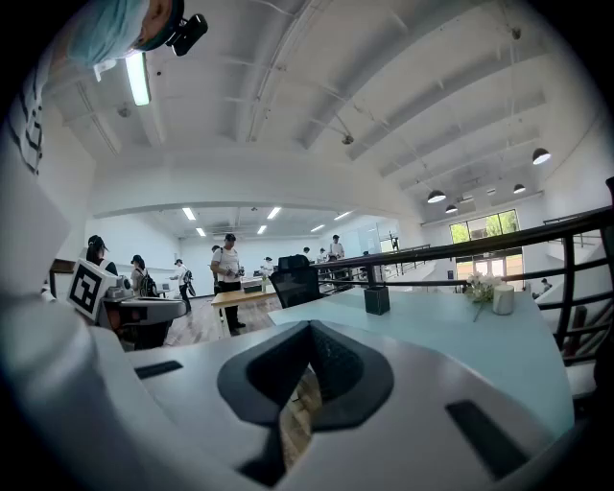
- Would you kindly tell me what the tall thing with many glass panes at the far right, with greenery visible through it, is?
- It is a large window.
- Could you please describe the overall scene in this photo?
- This is a wide fisheye view of a bright, white-walled indoor space, with dark gripper jaws in the foreground. Several people in caps and light tops are standing or working around tables in the background. A pale blue-green tabletop and a dark railing are on the right side.
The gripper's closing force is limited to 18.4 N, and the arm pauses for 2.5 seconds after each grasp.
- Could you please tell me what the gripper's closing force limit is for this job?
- The gripper's closing force is limited to 18.4 N.
- In this picture, how far from the camera is the surface at <201, 139>? Give it in centimeters.
- About 219 cm
- Is the surface at <292, 231> farther from the camera than the surface at <303, 175>?
- Yes
- need distance the surface at <286, 143> to the pen holder at <376, 300>
Give it in centimeters.
- About 356 cm
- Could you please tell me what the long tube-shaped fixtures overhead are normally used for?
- They are normally used to light up the room.
- Work out which of the pen holder at <376, 300> and the surface at <283, 156> is closer to the camera.
- The pen holder at <376, 300>
